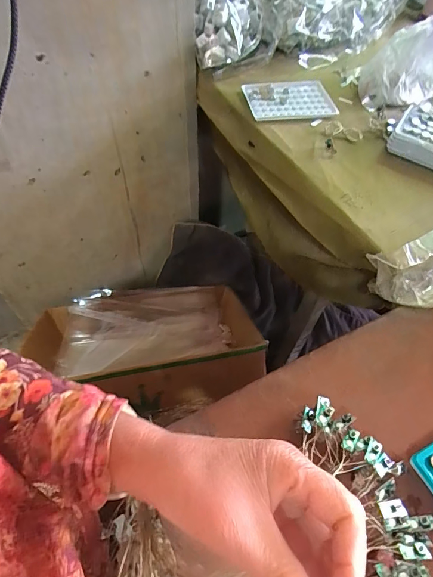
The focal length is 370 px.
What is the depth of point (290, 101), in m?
0.555
